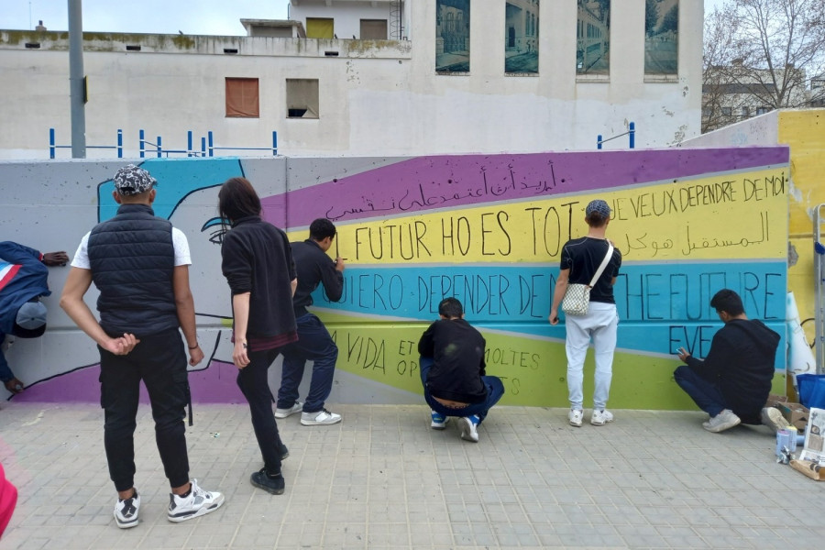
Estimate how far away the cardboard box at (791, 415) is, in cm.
495.7
